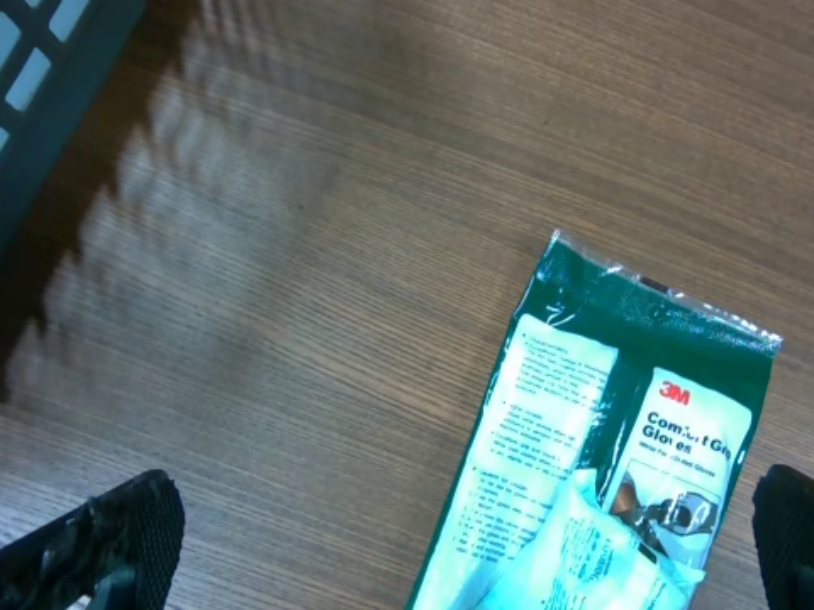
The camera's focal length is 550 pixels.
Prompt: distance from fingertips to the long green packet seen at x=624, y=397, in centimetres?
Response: 18.9 cm.

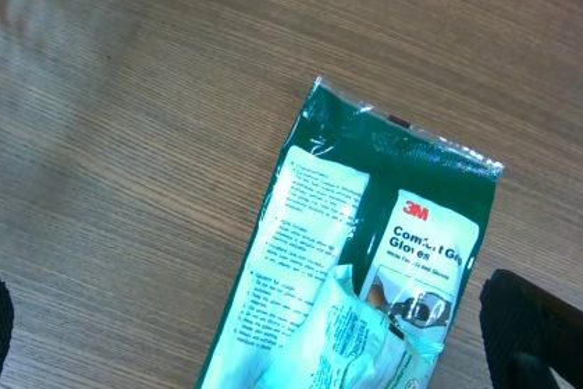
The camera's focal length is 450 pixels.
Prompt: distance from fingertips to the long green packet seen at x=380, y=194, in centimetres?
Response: 19.3 cm.

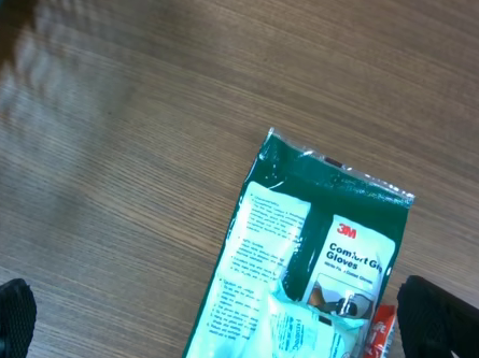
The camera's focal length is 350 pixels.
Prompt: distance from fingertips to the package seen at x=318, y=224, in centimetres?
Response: 19.2 cm.

